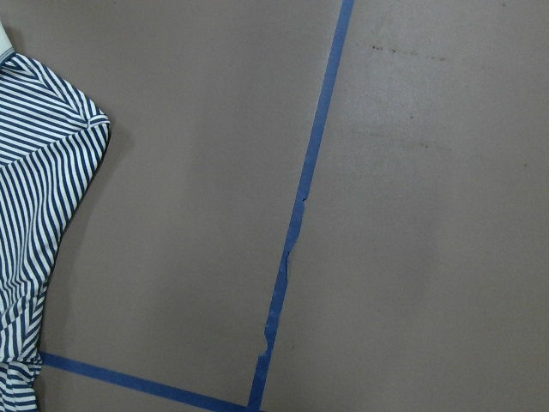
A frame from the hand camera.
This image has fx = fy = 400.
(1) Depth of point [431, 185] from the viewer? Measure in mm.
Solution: 330
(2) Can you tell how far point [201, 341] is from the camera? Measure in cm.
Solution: 32.3
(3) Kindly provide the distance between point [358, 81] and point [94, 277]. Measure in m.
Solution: 0.284
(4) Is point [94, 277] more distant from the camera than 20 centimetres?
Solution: Yes
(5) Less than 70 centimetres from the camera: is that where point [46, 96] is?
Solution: Yes
